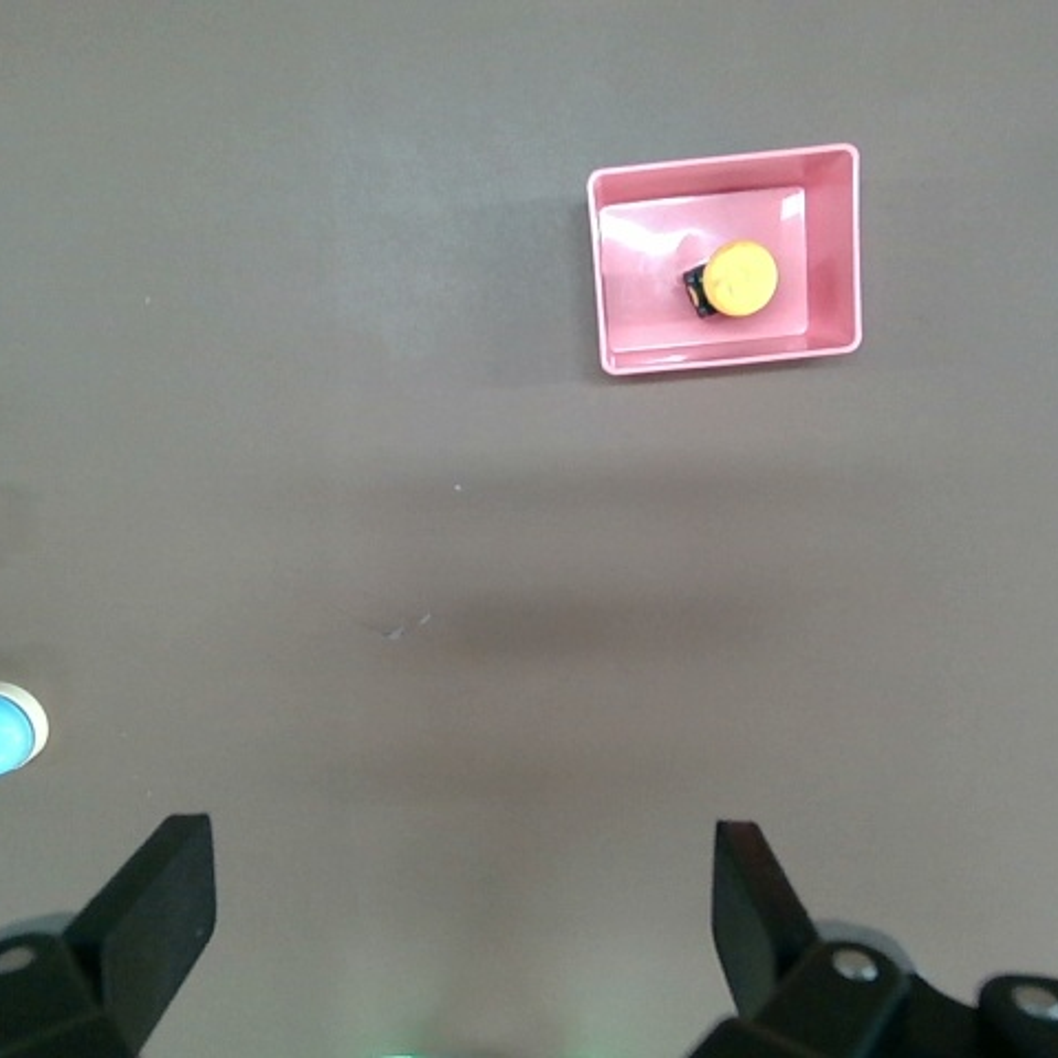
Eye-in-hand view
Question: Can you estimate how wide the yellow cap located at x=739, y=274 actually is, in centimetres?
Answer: 3.9

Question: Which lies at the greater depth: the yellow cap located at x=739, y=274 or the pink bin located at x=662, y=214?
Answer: pink bin

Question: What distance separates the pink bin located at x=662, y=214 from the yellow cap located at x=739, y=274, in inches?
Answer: 3.7

